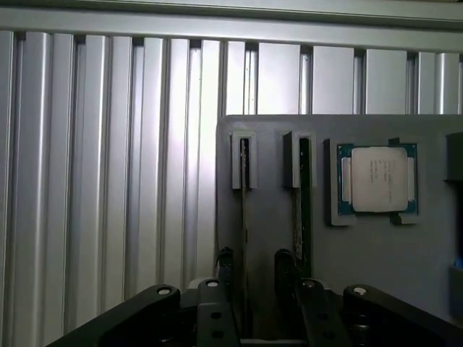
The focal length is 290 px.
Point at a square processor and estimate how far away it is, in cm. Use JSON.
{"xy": [377, 175], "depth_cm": 18.2}
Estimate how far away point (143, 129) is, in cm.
20.0
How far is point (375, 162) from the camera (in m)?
0.182
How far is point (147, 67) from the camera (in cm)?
20.1
